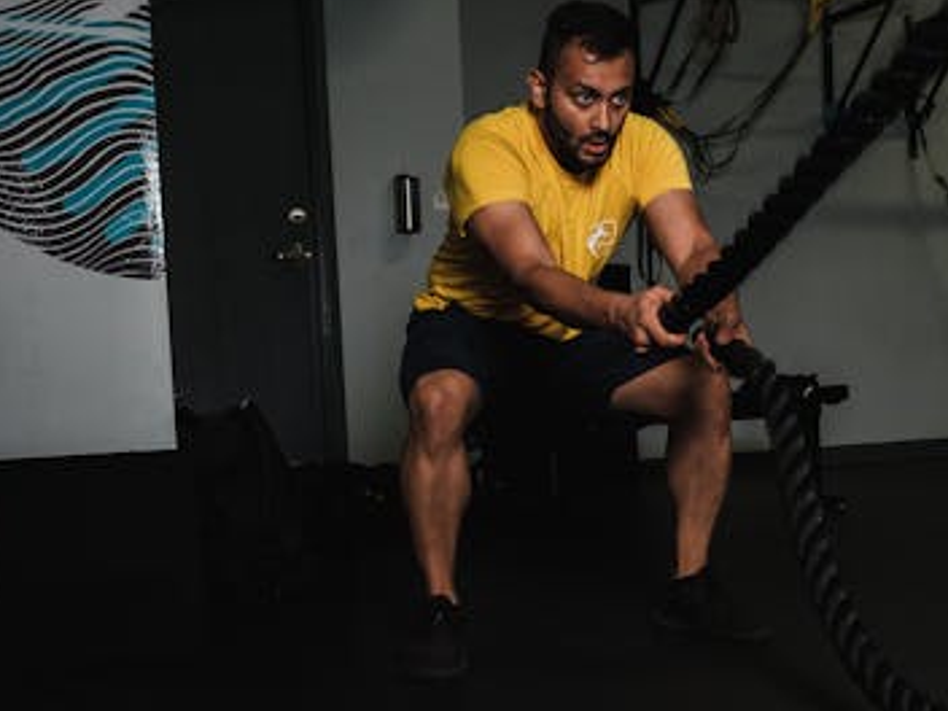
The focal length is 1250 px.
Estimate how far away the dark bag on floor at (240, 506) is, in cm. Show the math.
Endpoints: (227, 407), (268, 603)
Real span ≈ 36.7 cm
Span in pixels = √((268 - 227)² + (603 - 407)²) = 200 px
Distance = focal length · real span / span in pixels = 1250 · 36.7 / 200 = 229.4 cm
